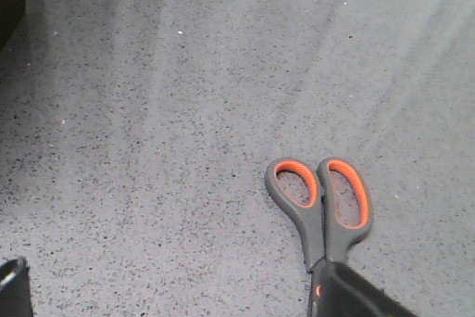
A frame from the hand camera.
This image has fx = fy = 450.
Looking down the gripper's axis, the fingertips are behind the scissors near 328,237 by 17.4 cm.
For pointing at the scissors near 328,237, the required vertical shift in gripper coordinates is down.
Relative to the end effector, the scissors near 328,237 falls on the right.
